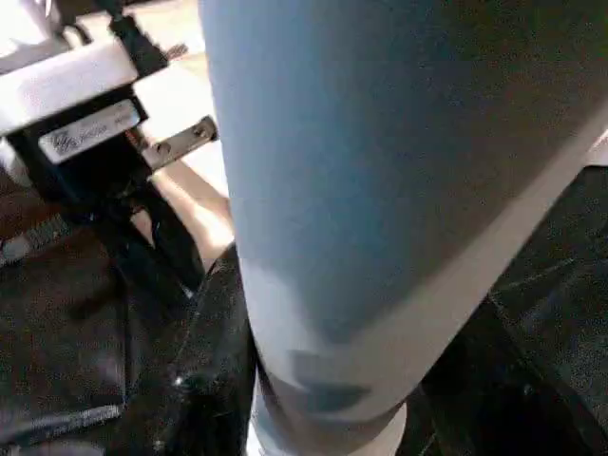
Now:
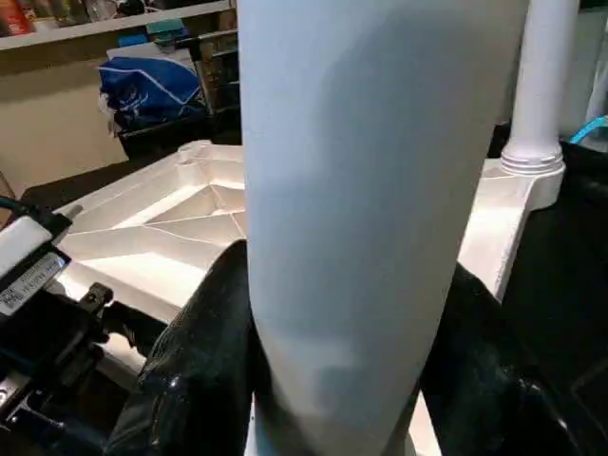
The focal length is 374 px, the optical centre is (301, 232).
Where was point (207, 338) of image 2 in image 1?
on the gripper
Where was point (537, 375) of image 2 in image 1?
on the gripper
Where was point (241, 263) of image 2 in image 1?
on the gripper
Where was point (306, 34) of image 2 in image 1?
out of view
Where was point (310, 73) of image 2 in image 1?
out of view
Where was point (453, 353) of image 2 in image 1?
on the gripper
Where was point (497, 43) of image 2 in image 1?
out of view
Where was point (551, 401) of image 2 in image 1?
on the gripper
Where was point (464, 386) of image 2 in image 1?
on the gripper
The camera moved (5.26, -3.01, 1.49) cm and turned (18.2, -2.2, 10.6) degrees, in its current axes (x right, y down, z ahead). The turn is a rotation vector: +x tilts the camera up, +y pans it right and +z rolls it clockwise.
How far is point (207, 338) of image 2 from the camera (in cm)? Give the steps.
In image 1: it moves with the camera, so can't triangulate
Depth by eye: about 5.8 cm
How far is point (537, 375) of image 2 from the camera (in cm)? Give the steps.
In image 1: it moves with the camera, so can't triangulate
Depth by eye: about 5.4 cm
